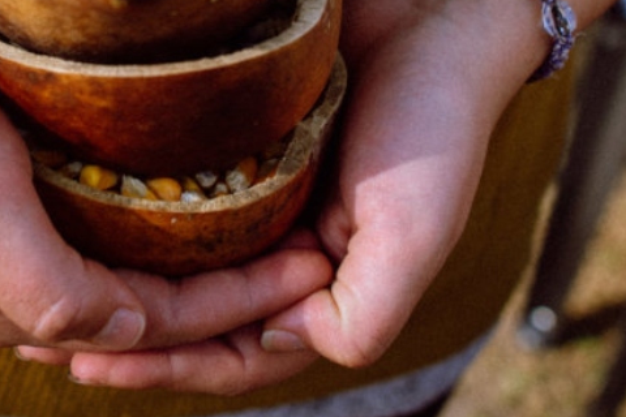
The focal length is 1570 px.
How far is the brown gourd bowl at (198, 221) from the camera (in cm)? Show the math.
Opposite edges: (32, 181), (348, 81)
Real size ≈ 9.0 cm
Size in pixels = sqrt((348 - 32)^2 + (181 - 81)^2) = 331 px
Distance = focal length * real size / size in pixels = 1570 * 9.0 / 331 = 42.7 cm
